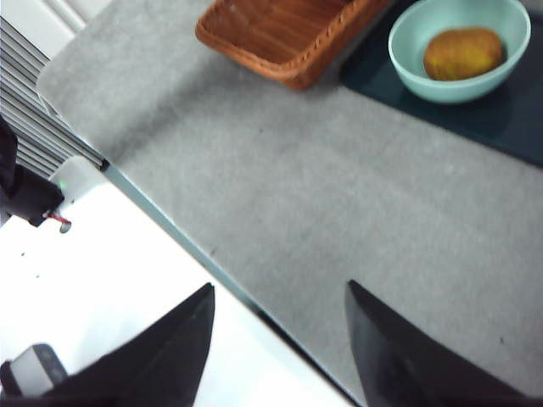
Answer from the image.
[request] If I push the bowl at pixel [428, 17] from its left side, will it move toward the centre or away from the centre of the photo?
[reply] away from the centre
[request] The bowl at pixel [428, 17] would vanish from the frame earliest under a pan in which direction, right or left?
[reply] left
